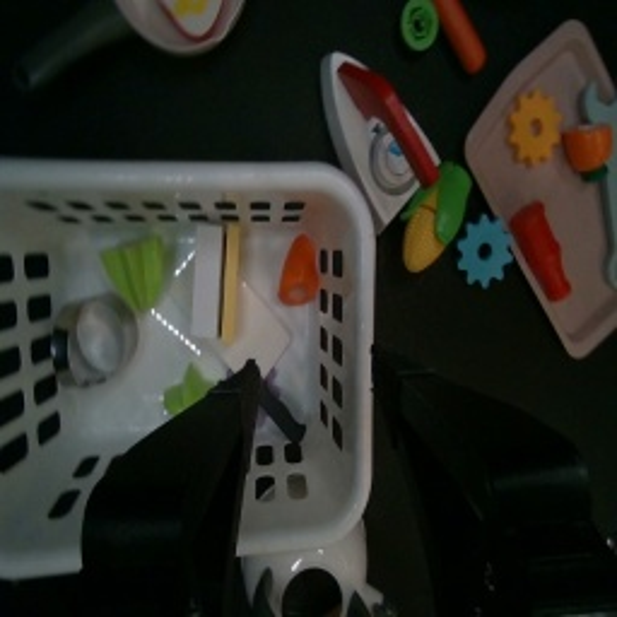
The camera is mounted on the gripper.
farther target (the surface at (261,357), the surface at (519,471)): The surface at (261,357).
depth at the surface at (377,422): 378 millimeters.
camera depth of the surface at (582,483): 72 millimeters.
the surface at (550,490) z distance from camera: 71 millimeters.
